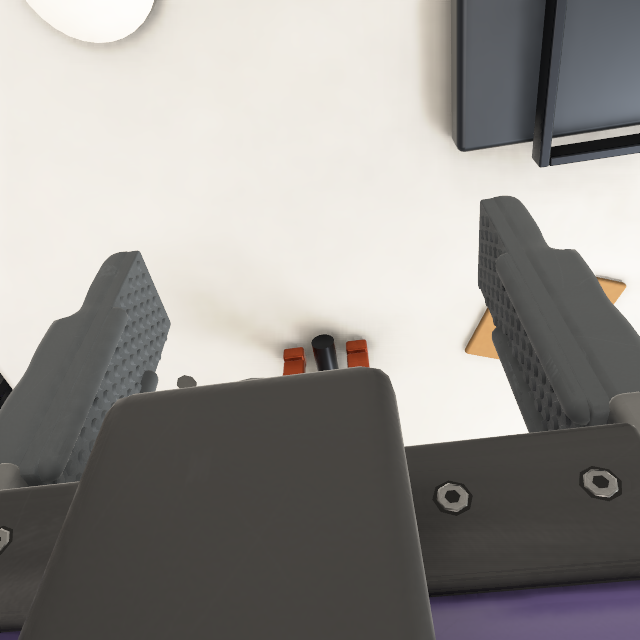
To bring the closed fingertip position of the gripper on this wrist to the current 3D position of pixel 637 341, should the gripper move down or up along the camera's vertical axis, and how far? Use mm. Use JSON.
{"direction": "down", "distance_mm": 20}

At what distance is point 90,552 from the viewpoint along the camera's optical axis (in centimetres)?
4.4

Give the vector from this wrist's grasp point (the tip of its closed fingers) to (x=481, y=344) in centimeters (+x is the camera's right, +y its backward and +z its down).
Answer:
(11.6, -22.2, 3.3)

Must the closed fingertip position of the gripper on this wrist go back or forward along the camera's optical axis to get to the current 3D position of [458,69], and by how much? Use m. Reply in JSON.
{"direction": "forward", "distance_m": 0.096}

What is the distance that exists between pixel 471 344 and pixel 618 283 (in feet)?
0.330

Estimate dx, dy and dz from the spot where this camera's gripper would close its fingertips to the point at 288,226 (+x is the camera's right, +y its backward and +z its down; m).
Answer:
(-0.017, -0.168, -0.041)

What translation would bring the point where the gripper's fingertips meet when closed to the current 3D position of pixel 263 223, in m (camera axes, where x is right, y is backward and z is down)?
(-0.032, -0.166, -0.042)

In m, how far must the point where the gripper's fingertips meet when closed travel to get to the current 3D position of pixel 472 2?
0.160

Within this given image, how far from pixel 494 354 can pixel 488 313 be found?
0.039m

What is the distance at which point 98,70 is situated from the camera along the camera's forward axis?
269 millimetres

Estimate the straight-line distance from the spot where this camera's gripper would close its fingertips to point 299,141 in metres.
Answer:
0.158

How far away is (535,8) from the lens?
236 millimetres

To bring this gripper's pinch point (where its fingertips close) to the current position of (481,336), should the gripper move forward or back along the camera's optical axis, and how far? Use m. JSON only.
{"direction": "forward", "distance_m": 0.217}

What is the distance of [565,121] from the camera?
26.7cm

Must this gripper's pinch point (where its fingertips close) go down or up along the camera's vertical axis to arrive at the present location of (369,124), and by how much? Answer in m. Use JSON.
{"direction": "up", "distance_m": 0.089}

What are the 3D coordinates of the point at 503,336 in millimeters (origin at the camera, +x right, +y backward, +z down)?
(46, -134, 4)

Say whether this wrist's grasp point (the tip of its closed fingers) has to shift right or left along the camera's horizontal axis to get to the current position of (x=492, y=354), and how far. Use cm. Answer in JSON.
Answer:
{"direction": "right", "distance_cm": 12.6}

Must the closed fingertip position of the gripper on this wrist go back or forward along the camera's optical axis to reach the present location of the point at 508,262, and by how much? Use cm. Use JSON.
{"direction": "back", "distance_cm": 3.7}

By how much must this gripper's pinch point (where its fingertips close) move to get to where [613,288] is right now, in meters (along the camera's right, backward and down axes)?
(0.193, -0.192, -0.005)
